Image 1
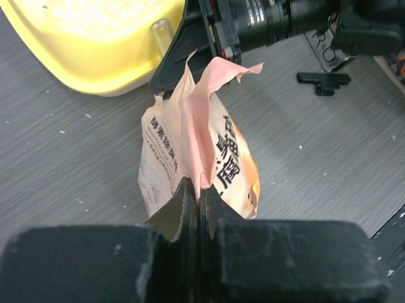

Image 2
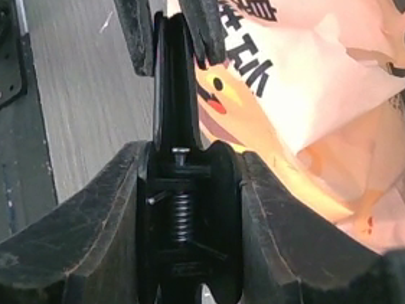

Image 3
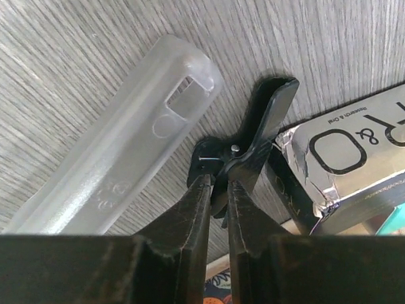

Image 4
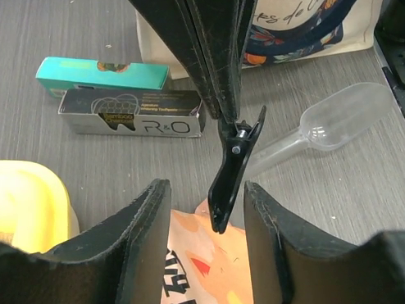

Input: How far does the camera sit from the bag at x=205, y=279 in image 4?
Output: The estimated depth of the bag at x=205, y=279 in image 4 from the camera is 228 millimeters.
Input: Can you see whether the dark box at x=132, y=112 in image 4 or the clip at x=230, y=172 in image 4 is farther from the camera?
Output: Between the dark box at x=132, y=112 in image 4 and the clip at x=230, y=172 in image 4, the more distant from the lens is the dark box.
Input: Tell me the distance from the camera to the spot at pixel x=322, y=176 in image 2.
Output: Relative to the camera, the spot at pixel x=322, y=176 in image 2 sits at a depth of 241 millimeters.
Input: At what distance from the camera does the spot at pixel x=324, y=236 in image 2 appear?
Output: The photo places the spot at pixel x=324, y=236 in image 2 at a depth of 89 millimeters.
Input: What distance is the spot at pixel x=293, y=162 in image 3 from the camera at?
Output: Along the camera's viewing axis, the spot at pixel x=293, y=162 in image 3 is 153 millimeters out.
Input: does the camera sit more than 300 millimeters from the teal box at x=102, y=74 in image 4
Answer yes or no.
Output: yes
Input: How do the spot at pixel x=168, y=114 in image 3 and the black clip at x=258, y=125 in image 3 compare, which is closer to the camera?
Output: When the spot at pixel x=168, y=114 in image 3 and the black clip at x=258, y=125 in image 3 are compared by distance to the camera, the closer is the spot at pixel x=168, y=114 in image 3.
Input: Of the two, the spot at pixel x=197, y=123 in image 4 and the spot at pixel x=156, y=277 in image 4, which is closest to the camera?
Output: Of the spot at pixel x=197, y=123 in image 4 and the spot at pixel x=156, y=277 in image 4, the shallower in depth is the spot at pixel x=156, y=277 in image 4.
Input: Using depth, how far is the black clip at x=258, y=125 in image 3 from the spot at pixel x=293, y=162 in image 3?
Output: In the real scene, the black clip at x=258, y=125 in image 3 and the spot at pixel x=293, y=162 in image 3 are separated by 28 millimeters, point to point.
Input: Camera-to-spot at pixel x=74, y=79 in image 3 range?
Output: The distance between the camera and the spot at pixel x=74, y=79 in image 3 comes out to 110 millimeters.
